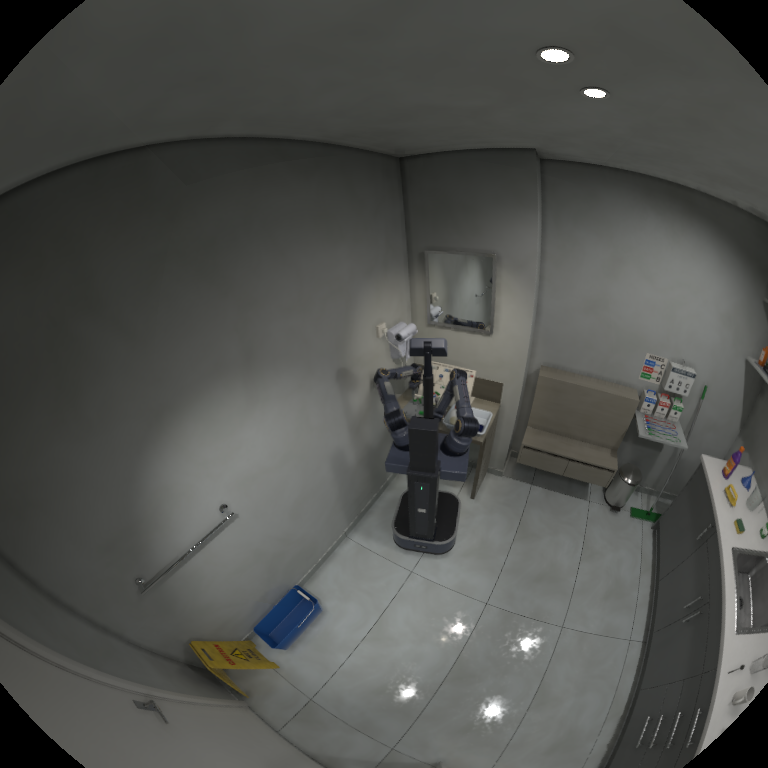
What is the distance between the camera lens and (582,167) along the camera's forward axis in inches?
47.34

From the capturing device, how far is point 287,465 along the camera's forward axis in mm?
1451

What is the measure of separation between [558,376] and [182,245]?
235.4 centimetres

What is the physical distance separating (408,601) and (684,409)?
101.25 inches

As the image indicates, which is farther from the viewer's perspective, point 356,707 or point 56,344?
point 356,707

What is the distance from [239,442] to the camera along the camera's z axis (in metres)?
1.165

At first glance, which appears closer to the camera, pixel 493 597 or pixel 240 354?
pixel 240 354

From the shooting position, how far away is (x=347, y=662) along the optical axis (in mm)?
1255

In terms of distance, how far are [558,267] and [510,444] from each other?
60.13 inches

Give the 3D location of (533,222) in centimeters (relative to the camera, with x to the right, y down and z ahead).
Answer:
(87.8, -94.9, 138.6)

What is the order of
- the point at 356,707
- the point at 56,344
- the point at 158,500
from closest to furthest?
the point at 56,344 → the point at 158,500 → the point at 356,707

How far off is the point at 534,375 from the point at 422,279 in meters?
1.179

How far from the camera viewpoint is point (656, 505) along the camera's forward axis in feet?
5.765

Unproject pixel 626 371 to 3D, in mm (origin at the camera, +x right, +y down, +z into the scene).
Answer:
(1824, -94, 1676)

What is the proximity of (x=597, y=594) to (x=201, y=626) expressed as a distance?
2.607m

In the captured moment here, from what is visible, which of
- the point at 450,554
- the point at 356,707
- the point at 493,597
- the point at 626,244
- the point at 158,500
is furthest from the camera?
the point at 450,554

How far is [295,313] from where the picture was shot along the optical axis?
1282mm

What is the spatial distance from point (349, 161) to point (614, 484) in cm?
308.5

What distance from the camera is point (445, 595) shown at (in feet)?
5.359

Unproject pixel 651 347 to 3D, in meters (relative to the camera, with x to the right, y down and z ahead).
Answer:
(1.925, -0.263, 1.476)

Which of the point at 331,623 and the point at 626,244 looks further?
the point at 331,623

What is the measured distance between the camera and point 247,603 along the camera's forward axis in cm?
131.4

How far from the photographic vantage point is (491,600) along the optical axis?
60.59 inches
